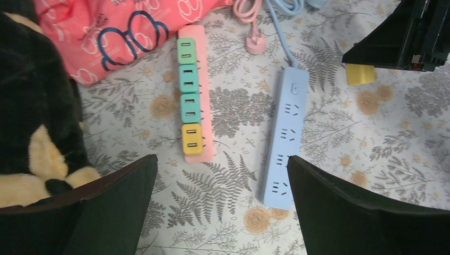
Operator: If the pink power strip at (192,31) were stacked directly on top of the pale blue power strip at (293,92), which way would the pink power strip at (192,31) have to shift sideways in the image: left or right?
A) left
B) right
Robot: B
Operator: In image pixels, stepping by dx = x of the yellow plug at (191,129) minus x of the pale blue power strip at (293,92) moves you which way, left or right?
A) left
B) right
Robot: A
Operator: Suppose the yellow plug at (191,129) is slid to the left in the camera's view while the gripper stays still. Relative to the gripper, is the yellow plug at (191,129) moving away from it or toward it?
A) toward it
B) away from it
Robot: B
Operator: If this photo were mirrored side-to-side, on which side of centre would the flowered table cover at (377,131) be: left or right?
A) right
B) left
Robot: B
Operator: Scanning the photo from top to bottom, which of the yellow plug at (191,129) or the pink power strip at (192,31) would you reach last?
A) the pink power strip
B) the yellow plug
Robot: B
